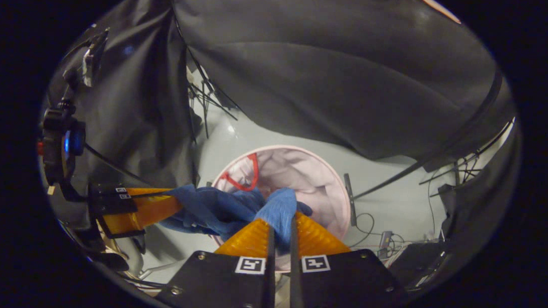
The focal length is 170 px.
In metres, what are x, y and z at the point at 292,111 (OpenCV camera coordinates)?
(0.066, -0.176, 0.567)

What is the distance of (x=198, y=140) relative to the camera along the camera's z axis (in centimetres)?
85.6

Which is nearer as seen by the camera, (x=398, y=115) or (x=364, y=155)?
(x=398, y=115)

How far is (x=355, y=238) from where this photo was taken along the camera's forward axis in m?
0.497

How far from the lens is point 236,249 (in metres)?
0.082

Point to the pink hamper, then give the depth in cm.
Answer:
(329, 184), 29.7 cm

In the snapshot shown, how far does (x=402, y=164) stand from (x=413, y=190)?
0.516 ft

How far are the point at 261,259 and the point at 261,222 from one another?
0.055 meters

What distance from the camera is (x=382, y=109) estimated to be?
1.217ft

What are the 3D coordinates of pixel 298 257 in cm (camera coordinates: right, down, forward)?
(1.3, 6.6, 7.2)

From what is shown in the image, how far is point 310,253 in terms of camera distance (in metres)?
0.076

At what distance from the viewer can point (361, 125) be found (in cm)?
47.1

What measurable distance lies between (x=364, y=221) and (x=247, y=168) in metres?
0.531

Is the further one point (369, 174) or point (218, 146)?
point (218, 146)

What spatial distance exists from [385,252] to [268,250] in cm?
71.8

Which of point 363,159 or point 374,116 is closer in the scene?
point 374,116

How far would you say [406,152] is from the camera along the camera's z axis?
481mm

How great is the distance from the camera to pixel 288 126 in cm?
67.1
